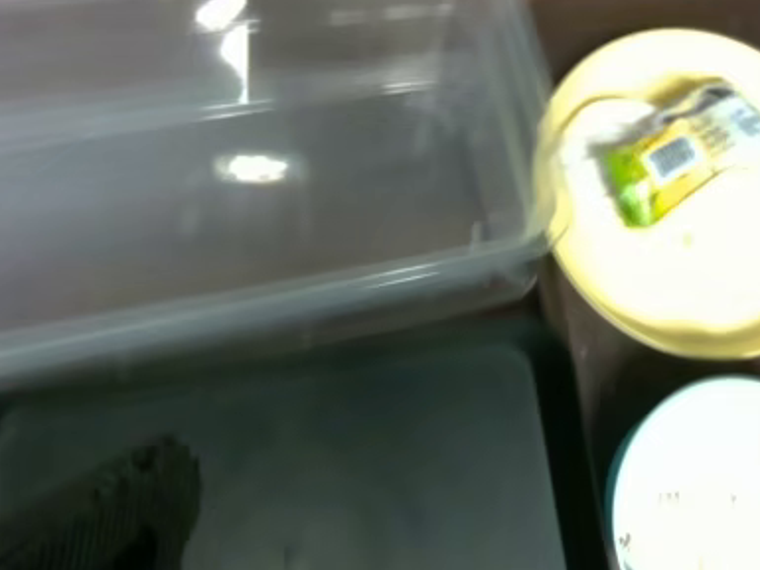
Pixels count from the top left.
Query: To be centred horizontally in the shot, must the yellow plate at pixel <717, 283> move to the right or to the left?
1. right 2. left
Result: 2
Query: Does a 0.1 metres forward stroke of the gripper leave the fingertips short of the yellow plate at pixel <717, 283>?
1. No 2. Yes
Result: 2
